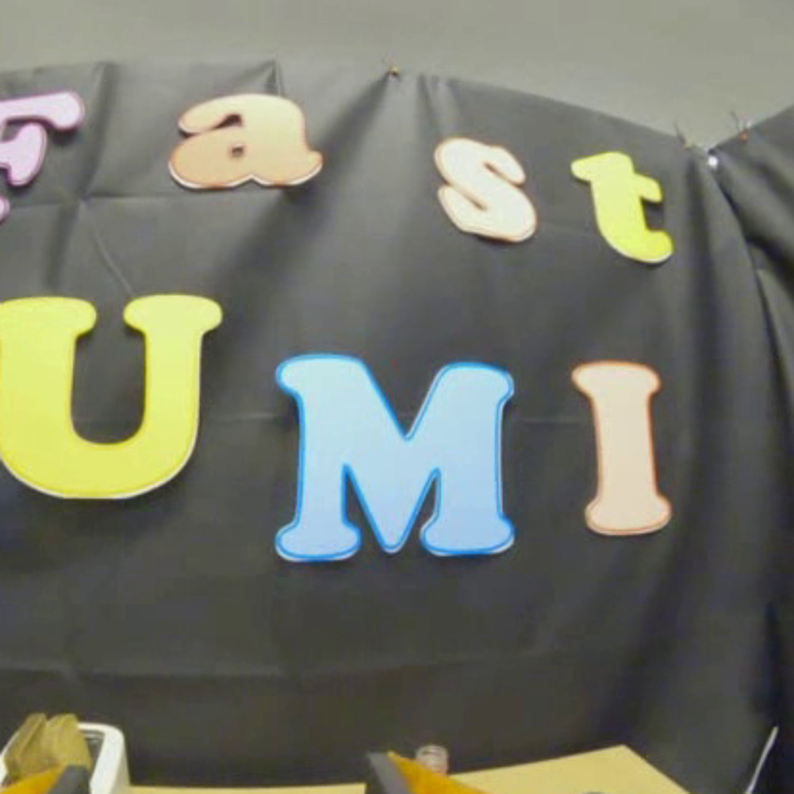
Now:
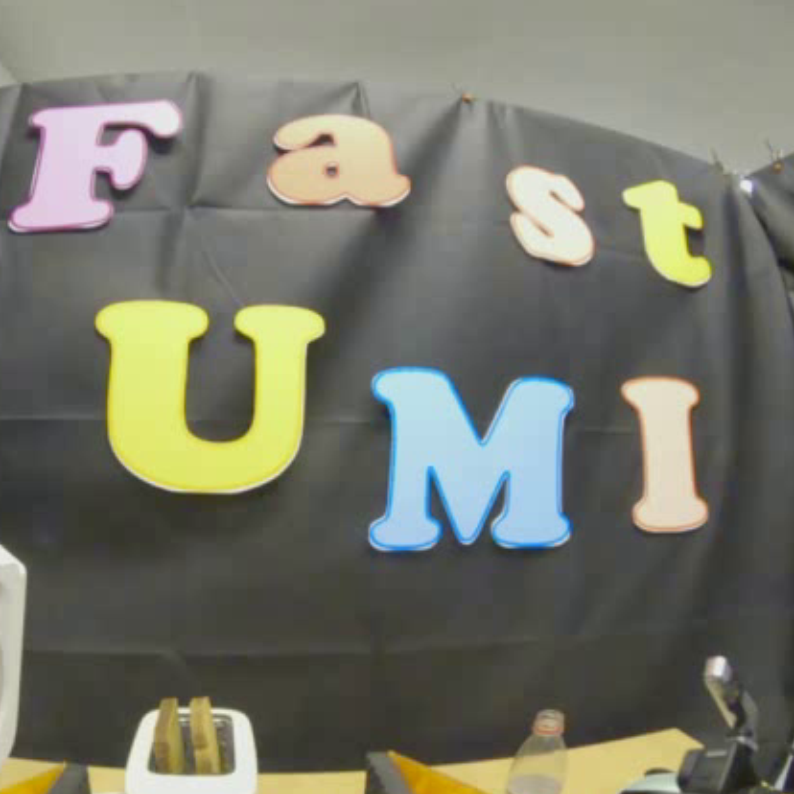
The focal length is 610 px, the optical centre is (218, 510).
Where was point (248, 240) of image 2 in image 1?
[146, 229]
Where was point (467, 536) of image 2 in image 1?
[392, 542]
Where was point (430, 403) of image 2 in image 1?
[344, 395]
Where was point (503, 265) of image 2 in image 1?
[432, 244]
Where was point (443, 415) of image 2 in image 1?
[360, 407]
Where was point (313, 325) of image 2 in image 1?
[210, 314]
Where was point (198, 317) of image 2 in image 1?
[86, 311]
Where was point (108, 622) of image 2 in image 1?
[2, 636]
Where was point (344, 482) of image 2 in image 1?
[250, 484]
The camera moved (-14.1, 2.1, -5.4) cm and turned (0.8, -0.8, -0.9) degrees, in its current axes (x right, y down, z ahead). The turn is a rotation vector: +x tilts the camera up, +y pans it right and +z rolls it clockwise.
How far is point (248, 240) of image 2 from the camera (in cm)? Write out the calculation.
Match in image 1: (146, 229)
Lens distortion: too large to triangulate
Estimated depth: about 90.8 cm
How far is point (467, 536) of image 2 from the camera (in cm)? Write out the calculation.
Match in image 1: (392, 542)
Lens distortion: too large to triangulate
Estimated depth: about 91.4 cm
